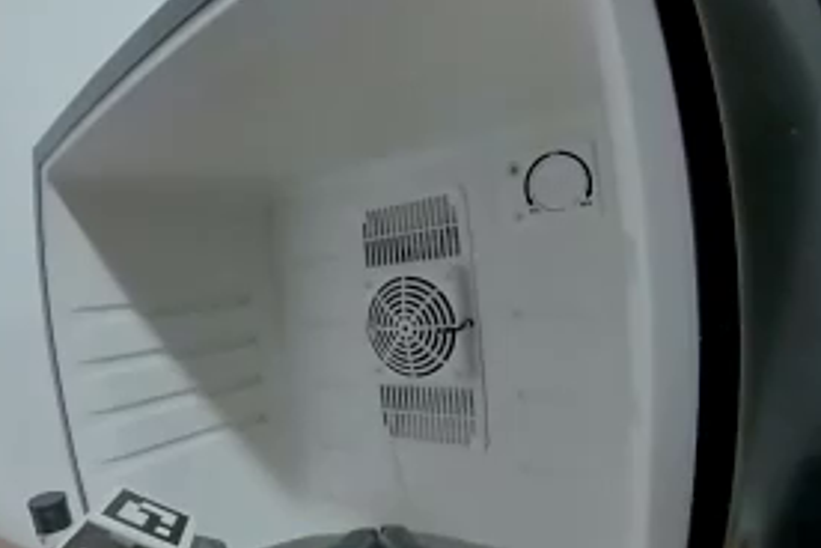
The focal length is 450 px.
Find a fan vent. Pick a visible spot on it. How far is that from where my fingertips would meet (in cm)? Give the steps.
Where the fingertips would meet: pixel (360, 511), depth ~ 10.7 cm
Fan vent: pixel (414, 323), depth ~ 34.1 cm
Forward = object depth - fingertip depth = 34.1 - 10.7 = 23.4 cm
Right of the fingertips ~ 2.7 cm
Down from the fingertips ~ -3.5 cm
Total distance = sqrt(forward**2 + right**2 + down**2) = sqrt(23.4**2 + 2.7**2 + (-3.5)**2) = 23.8 cm
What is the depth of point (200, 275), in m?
0.370
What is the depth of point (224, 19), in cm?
14.6
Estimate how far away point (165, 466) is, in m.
0.335
